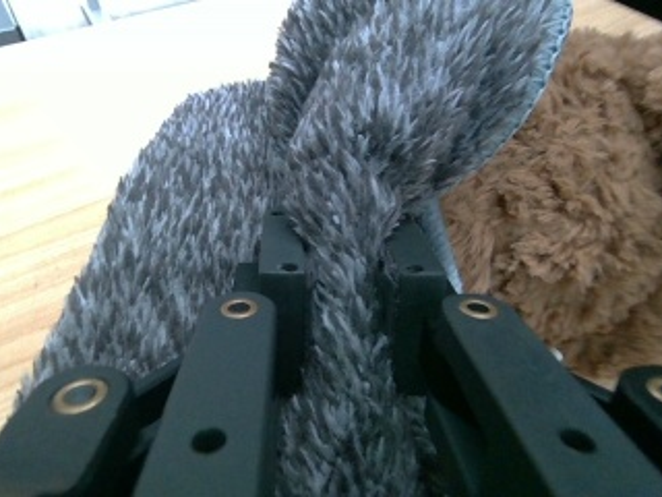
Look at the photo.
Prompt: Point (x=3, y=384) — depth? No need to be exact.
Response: 18 cm

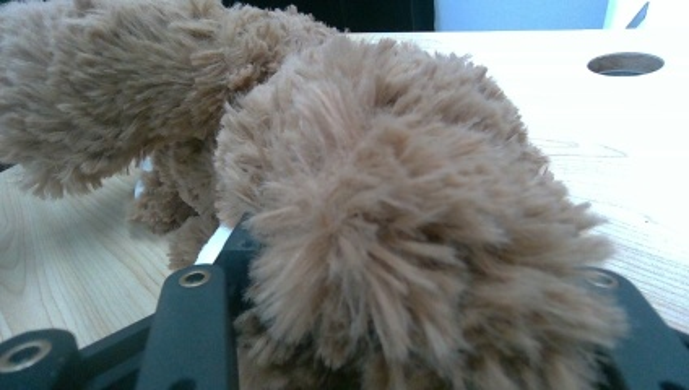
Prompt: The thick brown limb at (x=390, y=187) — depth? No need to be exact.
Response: 7 cm

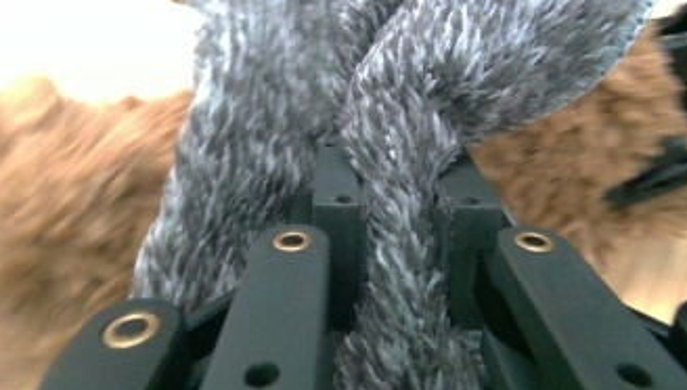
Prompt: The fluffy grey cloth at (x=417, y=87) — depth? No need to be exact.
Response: 9 cm

